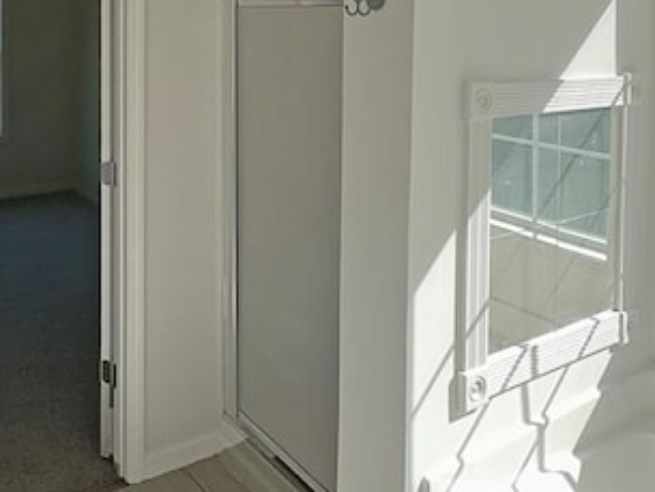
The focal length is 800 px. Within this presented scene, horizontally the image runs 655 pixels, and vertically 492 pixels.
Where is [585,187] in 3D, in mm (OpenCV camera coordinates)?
(698, -168, 2366)

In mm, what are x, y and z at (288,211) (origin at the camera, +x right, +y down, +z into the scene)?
(-138, -119, 2763)

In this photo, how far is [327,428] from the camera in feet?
8.88

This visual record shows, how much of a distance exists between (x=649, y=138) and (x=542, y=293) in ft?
2.19

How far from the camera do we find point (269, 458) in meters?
2.96

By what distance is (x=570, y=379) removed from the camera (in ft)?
7.70

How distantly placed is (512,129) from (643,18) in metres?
0.70

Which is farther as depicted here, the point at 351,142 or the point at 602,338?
the point at 602,338

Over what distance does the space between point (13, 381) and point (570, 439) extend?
93.2 inches

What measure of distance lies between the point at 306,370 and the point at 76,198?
4.89 meters

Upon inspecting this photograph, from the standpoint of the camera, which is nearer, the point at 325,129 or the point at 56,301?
the point at 325,129

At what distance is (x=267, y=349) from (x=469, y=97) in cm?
140

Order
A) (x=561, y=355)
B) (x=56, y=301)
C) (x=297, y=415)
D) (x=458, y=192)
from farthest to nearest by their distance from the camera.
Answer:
(x=56, y=301) > (x=297, y=415) > (x=561, y=355) > (x=458, y=192)

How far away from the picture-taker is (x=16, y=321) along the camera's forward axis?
420cm

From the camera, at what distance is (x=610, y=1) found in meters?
2.30

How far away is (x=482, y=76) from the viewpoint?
1902mm

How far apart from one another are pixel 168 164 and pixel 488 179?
1237mm

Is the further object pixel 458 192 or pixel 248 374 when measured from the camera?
pixel 248 374

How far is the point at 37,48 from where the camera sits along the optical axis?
6.68m

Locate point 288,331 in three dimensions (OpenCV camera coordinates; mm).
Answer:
(-142, 295, 2825)

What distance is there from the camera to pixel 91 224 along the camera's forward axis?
6.30m

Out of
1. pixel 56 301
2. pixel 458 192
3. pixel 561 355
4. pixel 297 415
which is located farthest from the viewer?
pixel 56 301

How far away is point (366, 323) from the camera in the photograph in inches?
77.1
